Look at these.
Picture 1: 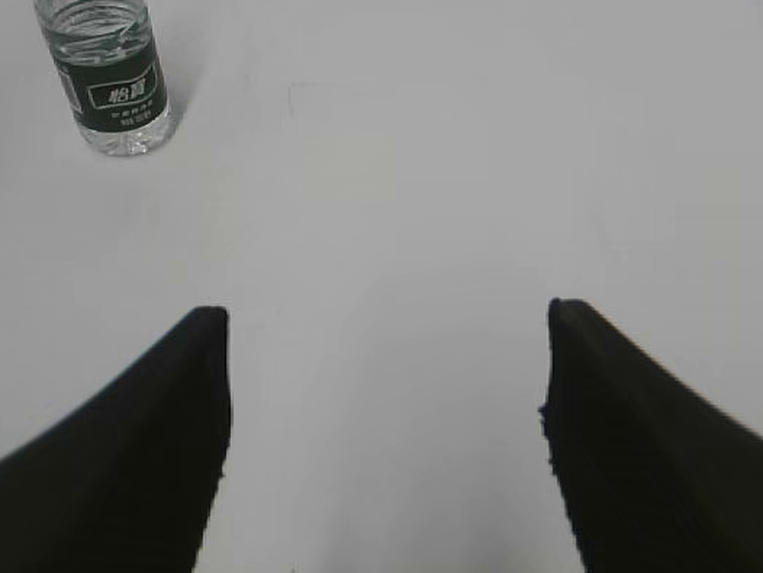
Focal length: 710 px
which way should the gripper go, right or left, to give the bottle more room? right
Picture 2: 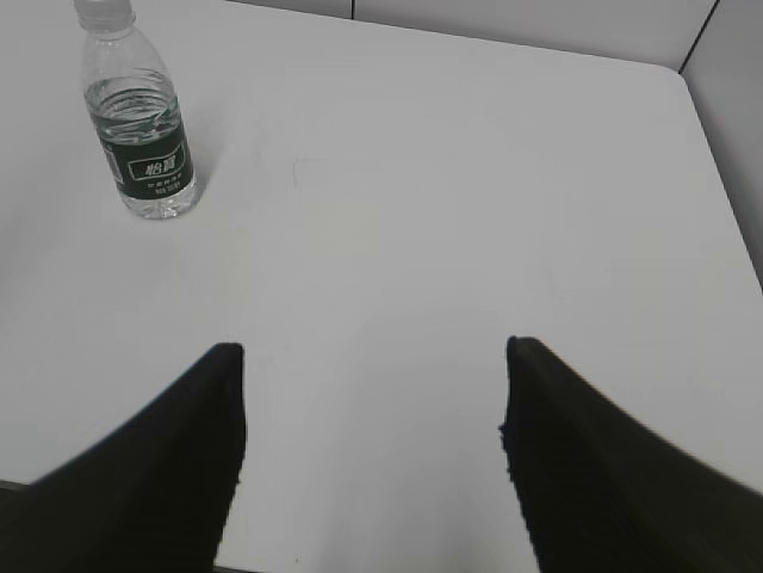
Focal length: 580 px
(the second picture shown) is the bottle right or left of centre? left
